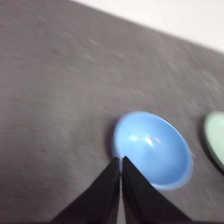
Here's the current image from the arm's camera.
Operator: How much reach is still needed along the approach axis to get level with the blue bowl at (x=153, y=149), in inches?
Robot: 9.2in
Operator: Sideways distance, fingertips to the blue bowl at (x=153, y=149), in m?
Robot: Right 0.058m
